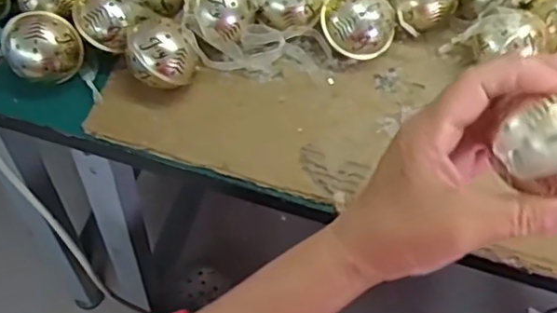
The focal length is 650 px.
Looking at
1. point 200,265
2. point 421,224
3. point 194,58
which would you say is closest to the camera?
point 421,224

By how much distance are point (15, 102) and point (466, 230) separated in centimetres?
37.4

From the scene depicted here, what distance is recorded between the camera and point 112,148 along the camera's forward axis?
0.496 meters

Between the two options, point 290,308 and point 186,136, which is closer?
point 290,308

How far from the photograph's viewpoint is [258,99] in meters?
0.521

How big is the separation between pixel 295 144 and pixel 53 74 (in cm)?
19.9

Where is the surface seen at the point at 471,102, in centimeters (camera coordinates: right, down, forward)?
(8.9, -2.5, 30.5)

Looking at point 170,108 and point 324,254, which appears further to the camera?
point 170,108

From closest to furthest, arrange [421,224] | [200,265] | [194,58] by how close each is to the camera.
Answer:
[421,224] < [194,58] < [200,265]

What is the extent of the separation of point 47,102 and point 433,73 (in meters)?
0.321

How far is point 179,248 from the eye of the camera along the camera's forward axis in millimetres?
1170

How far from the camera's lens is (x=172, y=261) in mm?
1160

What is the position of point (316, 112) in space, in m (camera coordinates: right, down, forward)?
(0.030, -0.035, 0.517)

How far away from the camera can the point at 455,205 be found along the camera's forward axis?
0.311 m

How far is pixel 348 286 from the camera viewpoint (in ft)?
1.092

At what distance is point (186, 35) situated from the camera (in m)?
0.494

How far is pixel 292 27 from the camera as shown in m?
0.532

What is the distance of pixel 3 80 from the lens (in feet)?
1.692

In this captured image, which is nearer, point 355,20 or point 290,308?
point 290,308

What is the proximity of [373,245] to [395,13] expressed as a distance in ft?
0.854

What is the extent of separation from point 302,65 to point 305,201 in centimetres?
12.4

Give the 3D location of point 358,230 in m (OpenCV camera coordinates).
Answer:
(0.039, 0.036, 0.324)

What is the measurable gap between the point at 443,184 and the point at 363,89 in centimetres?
23.1
